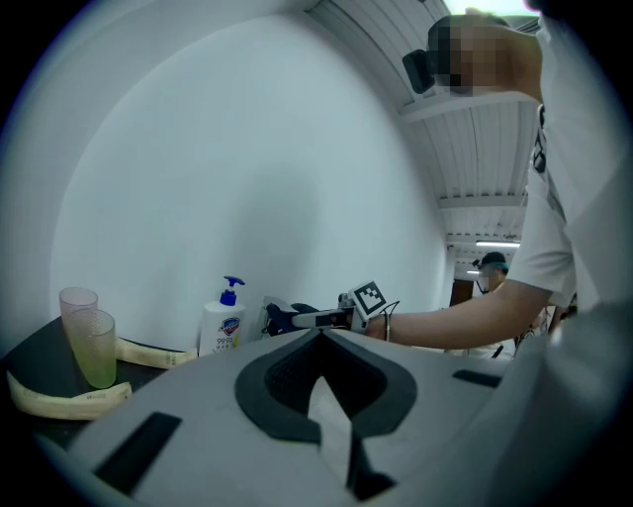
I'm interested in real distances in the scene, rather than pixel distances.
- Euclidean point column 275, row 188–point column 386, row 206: 64.0 cm.
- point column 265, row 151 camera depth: 35.8 cm.
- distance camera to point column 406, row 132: 115.7 cm.
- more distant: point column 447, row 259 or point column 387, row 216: Point column 447, row 259.
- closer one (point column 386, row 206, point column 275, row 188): Point column 275, row 188.
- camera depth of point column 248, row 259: 35.4 cm.
